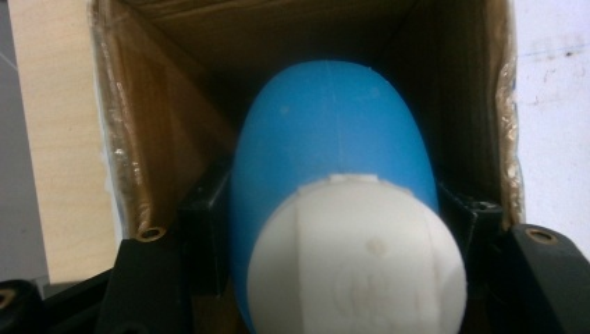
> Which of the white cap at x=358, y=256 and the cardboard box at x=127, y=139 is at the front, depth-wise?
the white cap
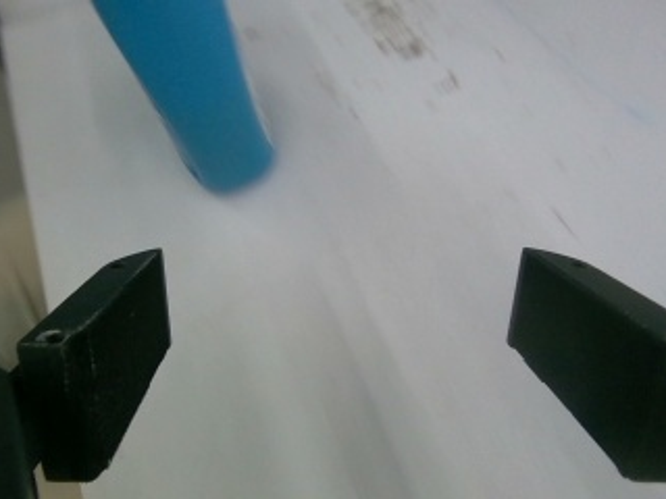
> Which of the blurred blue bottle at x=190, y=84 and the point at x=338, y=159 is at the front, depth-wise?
the blurred blue bottle at x=190, y=84
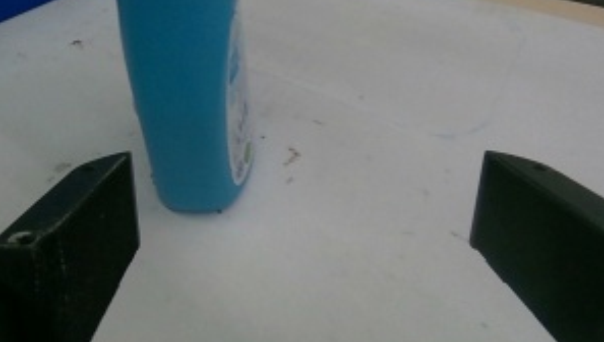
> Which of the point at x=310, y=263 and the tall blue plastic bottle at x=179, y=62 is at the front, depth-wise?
the tall blue plastic bottle at x=179, y=62
